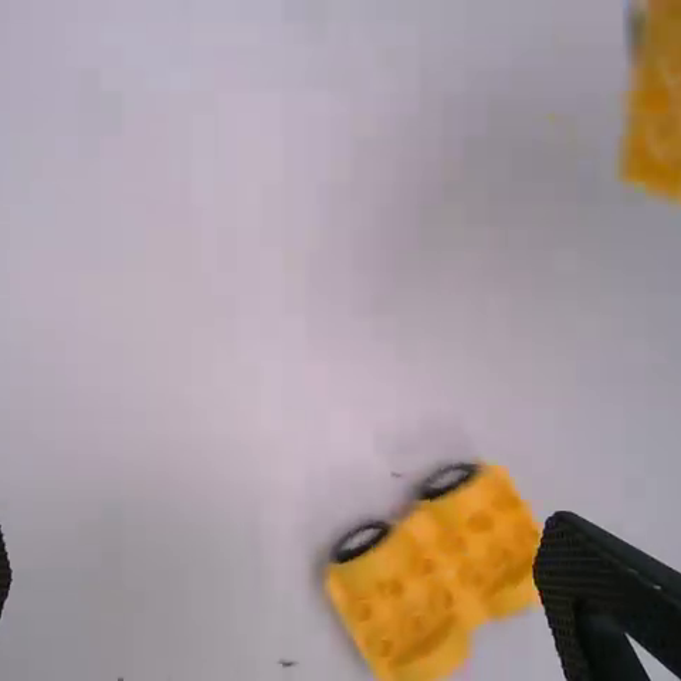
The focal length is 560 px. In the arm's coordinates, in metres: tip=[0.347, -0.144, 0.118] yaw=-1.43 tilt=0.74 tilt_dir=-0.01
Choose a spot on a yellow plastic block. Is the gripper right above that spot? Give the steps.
Yellow plastic block: at (416, 582)
Where the gripper would land: (227, 520)
Error right in the picture ≈ 0.077 m
Error up in the picture ≈ -0.025 m
Picture right, in the arm's axes = (cos(yaw), sin(yaw)) = (cos(-1.43), sin(-1.43)) = (0.140, -0.990)
Picture up, in the arm's axes = (-sin(yaw), cos(yaw)) = (0.990, 0.140)
Move = error right × picture right + error up × picture up = 0.077 × (0.140, -0.990) + (-0.025) × (0.990, 0.140) = (-0.014, -0.080) m
Goal = tip + move = (0.347, -0.144) + (-0.014, -0.080) = (0.333, -0.224) m
Length of the move = √((-0.014)² + (-0.080)²) = 0.081 m
Lined up (within 0.02 m)? 0.081 ≥ 0.02, so no
